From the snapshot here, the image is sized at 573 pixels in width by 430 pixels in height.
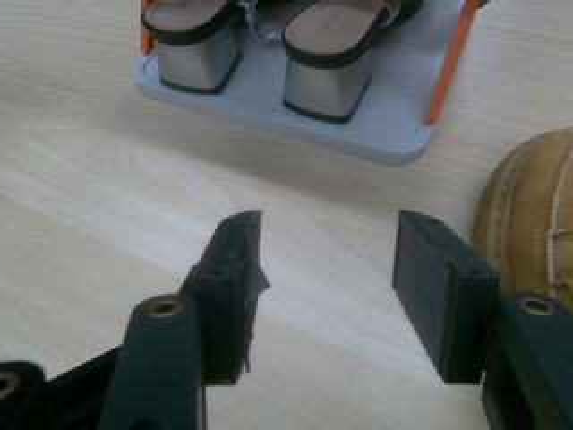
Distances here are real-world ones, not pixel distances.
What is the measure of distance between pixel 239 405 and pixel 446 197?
0.554ft

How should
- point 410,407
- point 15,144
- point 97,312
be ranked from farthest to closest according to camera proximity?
point 15,144
point 97,312
point 410,407

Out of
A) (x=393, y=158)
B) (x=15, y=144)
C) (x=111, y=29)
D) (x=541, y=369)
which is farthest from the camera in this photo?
(x=111, y=29)

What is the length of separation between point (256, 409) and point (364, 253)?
102 mm

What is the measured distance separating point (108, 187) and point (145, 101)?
82 millimetres

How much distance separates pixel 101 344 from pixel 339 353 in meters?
0.13

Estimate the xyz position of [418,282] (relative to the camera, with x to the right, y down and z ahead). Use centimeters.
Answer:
(3.0, 1.5, 8.9)

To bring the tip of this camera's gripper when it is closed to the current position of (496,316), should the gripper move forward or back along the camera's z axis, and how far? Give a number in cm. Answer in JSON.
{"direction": "back", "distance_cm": 4.2}

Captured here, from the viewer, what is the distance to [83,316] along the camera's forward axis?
0.745 ft

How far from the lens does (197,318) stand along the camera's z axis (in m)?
0.07

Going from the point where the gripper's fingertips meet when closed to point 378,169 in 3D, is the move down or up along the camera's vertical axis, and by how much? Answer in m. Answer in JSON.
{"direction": "up", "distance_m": 0.037}

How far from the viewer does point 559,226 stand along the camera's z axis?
0.515 ft

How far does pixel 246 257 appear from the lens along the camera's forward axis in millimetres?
84

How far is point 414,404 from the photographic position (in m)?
0.19

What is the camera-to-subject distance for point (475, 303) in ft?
0.24

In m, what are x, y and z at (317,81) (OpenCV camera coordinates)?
(0.020, -0.084, 0.243)

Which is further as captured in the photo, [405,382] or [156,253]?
[156,253]

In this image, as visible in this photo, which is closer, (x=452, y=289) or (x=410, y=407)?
(x=452, y=289)

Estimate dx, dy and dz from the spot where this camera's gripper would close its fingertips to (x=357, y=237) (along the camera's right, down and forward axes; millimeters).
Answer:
(32, 7, 121)

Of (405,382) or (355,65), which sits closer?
(405,382)

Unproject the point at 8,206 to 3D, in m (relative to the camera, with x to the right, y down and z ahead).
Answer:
(-0.194, -0.006, 0.273)

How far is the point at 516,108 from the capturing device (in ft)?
0.88

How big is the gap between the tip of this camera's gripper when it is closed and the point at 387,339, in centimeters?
11.6

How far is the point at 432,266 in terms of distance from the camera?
0.08m

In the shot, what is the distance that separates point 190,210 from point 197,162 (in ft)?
0.13

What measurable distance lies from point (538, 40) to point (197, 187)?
0.28 meters

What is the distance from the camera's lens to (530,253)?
0.17 metres
